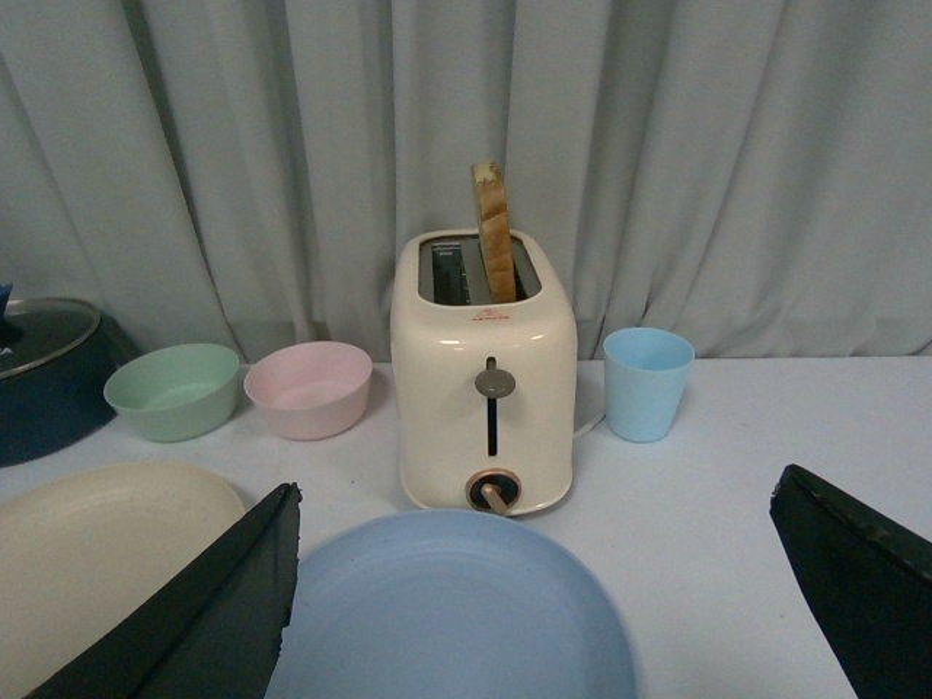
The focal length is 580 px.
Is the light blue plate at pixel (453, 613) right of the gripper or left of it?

Left.

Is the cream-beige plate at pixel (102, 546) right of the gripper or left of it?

Left.

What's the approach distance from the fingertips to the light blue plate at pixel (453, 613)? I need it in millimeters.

~156 millimeters.

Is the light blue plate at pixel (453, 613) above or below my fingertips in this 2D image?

Below.

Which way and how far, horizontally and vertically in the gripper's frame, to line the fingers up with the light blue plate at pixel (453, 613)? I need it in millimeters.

17 millimeters left, 251 millimeters down.

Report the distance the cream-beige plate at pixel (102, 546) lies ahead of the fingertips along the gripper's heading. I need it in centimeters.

~21.4 centimeters.

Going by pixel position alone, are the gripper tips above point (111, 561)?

Yes.

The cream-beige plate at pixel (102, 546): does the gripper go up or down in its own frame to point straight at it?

Down.

